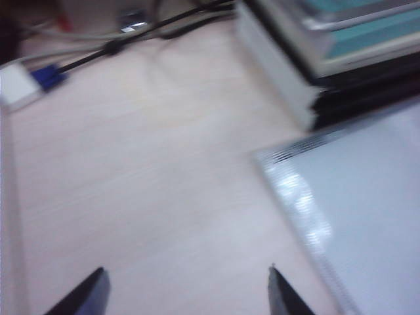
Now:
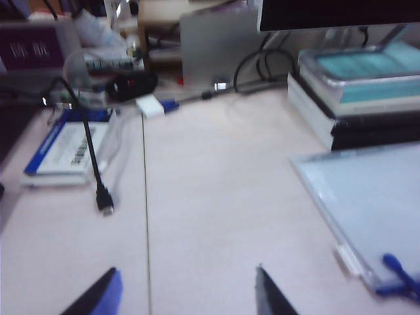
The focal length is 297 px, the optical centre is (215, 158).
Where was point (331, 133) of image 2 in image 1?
[313, 108]
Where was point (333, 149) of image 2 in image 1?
[314, 130]
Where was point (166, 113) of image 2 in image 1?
[46, 91]
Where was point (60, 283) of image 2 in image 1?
out of view
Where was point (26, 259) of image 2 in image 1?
out of view
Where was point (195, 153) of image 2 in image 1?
[105, 172]
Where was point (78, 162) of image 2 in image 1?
out of view
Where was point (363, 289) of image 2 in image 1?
out of view
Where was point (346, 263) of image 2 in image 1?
out of view
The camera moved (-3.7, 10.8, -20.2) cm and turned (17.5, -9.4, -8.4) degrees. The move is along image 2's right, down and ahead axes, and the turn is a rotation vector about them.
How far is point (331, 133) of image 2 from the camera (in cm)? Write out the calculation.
In image 1: (313, 108)
Lens distortion: small
Without the rotation = (313, 108) rotated by (-17.5, 9.4, 8.4) degrees = (371, 219)
Parallax in y = 219 - 133 = 86 px
Pixels from centre = 219 - 158 = 61 px
Depth = (focal length * move down - pixels from centre * move ahead) / parallax = (297 * 10.8 - 61 * (-20.2)) / 86 = (3207.6 - (-1232.2)) / 86 = 4439.8 / 86 = 51.6 cm
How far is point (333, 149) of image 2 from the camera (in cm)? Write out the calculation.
In image 1: (314, 130)
Lens distortion: small
Without the rotation = (314, 130) rotated by (-17.5, 9.4, 8.4) degrees = (372, 243)
Parallax in y = 243 - 149 = 94 px
Pixels from centre = 243 - 158 = 85 px
Depth = (focal length * move down - pixels from centre * move ahead) / parallax = (297 * 10.8 - 85 * (-20.2)) / 94 = (3207.6 - (-1717)) / 94 = 4924.6 / 94 = 52.4 cm
